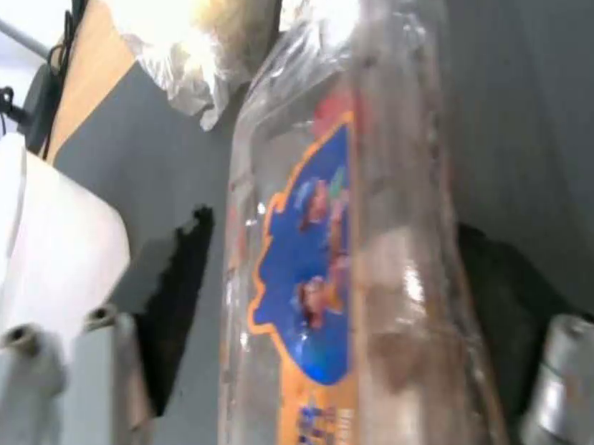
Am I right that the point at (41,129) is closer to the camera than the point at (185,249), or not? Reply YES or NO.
NO.
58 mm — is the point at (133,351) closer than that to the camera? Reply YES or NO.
NO.
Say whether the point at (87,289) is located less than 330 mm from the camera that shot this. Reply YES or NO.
YES.
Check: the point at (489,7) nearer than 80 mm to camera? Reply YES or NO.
NO.
